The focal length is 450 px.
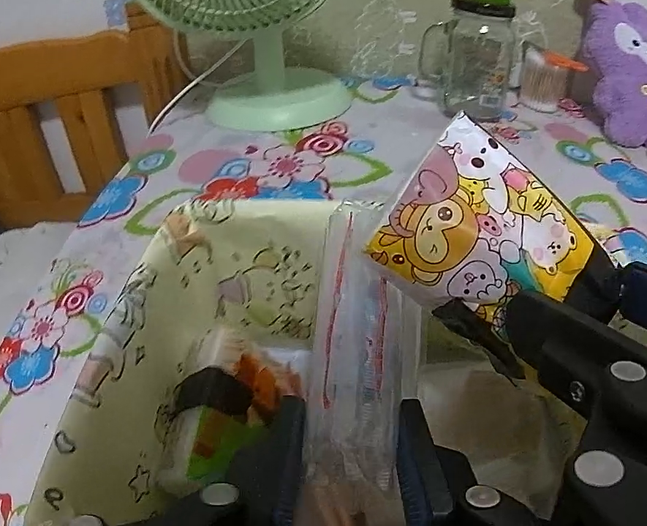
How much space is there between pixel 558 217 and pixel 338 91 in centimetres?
43.5

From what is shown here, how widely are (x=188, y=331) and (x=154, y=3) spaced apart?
0.338 m

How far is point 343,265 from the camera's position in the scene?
13.2 cm

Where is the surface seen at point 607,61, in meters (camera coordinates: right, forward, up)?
(0.356, 0.450, 0.266)

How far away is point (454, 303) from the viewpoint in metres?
0.118

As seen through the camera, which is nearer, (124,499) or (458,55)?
(124,499)

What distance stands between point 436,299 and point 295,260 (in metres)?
0.090

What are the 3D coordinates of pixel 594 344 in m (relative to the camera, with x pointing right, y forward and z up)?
(0.058, 0.083, -0.017)

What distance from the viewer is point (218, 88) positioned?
0.527 metres

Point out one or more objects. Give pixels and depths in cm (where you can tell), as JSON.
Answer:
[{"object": "packet", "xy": [485, 222], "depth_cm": 11.6}, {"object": "glass jar mug", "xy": [474, 64]}, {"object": "pale yellow fabric basket", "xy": [222, 250], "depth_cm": 20.0}, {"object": "clear zip bag", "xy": [357, 367]}, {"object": "orange-green block", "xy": [210, 442], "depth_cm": 14.8}, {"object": "bed", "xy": [28, 74], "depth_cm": 56.7}]

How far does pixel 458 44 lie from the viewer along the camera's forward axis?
43.5 cm

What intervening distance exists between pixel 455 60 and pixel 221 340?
0.413 meters

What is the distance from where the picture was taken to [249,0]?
34.6cm

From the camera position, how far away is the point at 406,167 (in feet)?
1.320

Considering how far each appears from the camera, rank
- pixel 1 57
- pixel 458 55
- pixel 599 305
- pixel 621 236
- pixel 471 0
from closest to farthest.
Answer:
pixel 599 305 → pixel 621 236 → pixel 471 0 → pixel 458 55 → pixel 1 57

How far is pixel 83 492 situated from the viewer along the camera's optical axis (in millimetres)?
106

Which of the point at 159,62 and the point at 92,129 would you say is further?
the point at 92,129

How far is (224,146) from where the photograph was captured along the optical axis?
1.470ft
